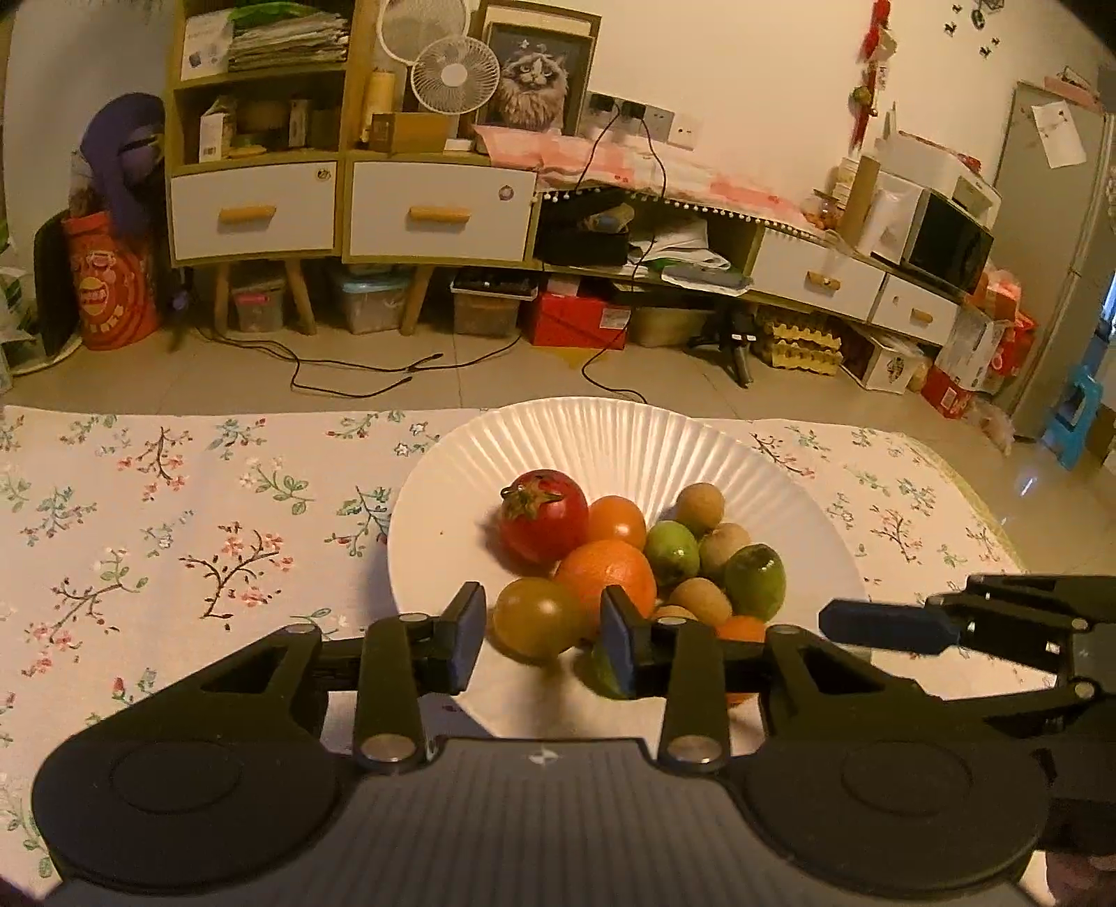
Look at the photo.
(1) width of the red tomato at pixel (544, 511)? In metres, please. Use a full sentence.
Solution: The estimated width of the red tomato at pixel (544, 511) is 0.035 m.
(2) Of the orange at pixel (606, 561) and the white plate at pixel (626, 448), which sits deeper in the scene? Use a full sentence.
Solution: Depth comparison of the orange at pixel (606, 561) and the white plate at pixel (626, 448): the farther is the white plate.
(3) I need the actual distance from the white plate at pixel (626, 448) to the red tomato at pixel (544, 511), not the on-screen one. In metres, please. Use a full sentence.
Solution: From the white plate at pixel (626, 448) to the red tomato at pixel (544, 511) it is 0.089 m.
